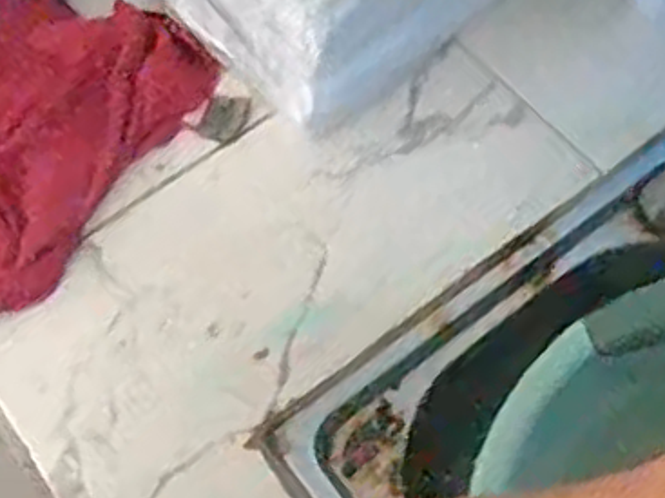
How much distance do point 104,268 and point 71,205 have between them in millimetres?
56

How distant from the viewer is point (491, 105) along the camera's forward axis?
29.80 inches

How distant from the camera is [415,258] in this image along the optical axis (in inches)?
27.69

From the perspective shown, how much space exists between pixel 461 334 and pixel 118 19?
352mm

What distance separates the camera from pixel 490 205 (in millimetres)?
713

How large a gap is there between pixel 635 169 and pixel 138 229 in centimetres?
34.7

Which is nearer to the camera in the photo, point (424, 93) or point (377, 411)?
point (377, 411)

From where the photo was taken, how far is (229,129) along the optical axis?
0.765 m

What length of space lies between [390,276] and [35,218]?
25.2 centimetres

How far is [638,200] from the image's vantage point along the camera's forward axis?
716 millimetres

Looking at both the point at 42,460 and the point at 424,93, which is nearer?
the point at 42,460

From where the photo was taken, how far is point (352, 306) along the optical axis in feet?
2.260

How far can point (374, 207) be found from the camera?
72.5 centimetres

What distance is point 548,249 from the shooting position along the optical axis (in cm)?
69.6

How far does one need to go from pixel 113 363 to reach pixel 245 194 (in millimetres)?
145

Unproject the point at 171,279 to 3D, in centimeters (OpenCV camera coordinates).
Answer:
(-10.8, 2.0, 71.6)

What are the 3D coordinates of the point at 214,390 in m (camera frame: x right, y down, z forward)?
(-0.074, 0.089, 0.677)

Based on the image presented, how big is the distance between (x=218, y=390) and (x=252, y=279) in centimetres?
7.7

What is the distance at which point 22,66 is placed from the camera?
80.2 cm

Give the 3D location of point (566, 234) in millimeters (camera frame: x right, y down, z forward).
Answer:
(157, -10, 701)

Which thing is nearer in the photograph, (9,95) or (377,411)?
(377,411)
